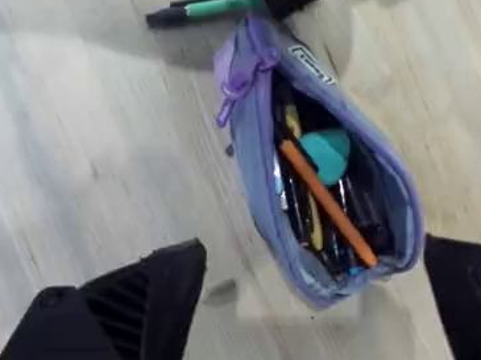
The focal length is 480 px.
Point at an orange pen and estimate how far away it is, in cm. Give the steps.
Location: (327, 202)
Edges: (282, 141), (373, 266)
Size in the image = √((373 − 282)² + (266 − 141)²) = 155 px
Real size ≈ 11.3 cm
Depth = focal length × real size ÷ size in the image = 480 × 11.3 ÷ 155 = 35.0 cm
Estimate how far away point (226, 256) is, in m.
0.378
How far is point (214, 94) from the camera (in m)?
0.391
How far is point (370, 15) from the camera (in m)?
0.423
